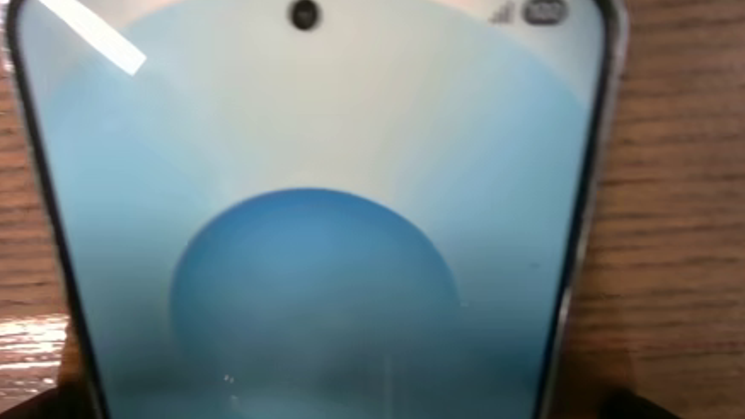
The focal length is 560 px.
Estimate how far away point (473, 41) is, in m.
0.068
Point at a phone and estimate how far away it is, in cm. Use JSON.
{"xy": [314, 123], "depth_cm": 7.1}
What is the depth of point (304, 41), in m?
0.067
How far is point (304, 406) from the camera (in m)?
0.089
